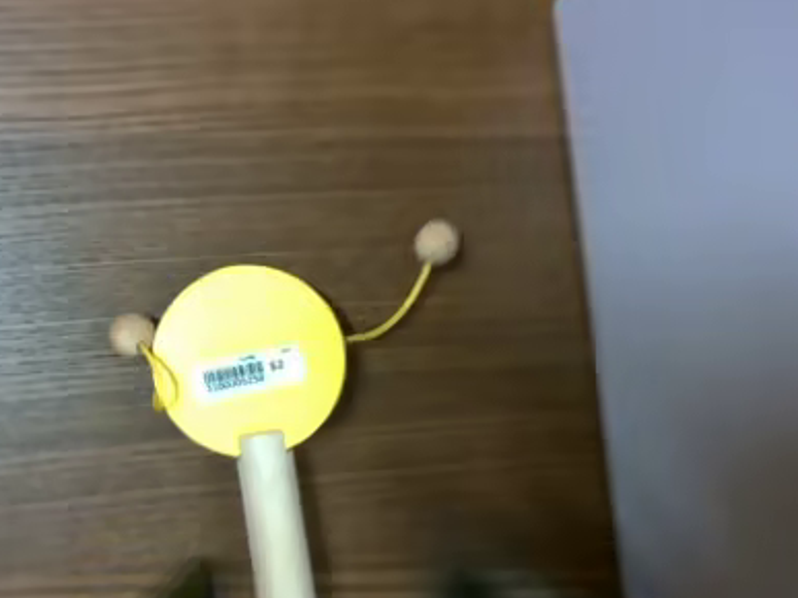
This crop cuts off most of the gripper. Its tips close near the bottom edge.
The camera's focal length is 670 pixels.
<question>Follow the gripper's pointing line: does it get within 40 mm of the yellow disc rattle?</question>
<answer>Yes.</answer>
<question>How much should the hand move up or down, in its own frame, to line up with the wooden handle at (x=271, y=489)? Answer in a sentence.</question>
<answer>The gripper's vertical error to the wooden handle at (x=271, y=489), expressed in its own frame, is 34 mm down.</answer>
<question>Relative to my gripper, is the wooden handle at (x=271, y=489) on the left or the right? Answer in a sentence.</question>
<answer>To center on the wooden handle, the arm must translate left.</answer>
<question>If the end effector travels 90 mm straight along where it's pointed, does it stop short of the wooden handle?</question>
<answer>No.</answer>
